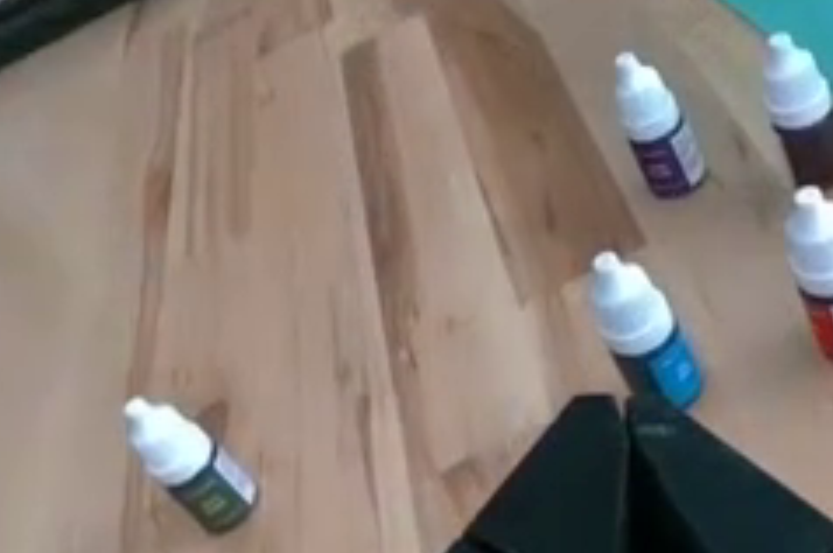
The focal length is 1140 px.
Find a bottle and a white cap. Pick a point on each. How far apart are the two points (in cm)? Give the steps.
Bottle: at (197, 470), depth ≈ 31.4 cm
White cap: at (631, 309), depth ≈ 27.3 cm
Offset in the image plane ≈ 12.6 cm
Depth offset = 31.4 − 27.3 = 4.1 cm
Distance = √(offset in the image plane² + depth offset²) = √(12.6² + 4.1²) = 13.3 cm
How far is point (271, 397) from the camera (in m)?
0.367
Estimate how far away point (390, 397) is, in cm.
34.4
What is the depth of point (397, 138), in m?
0.458
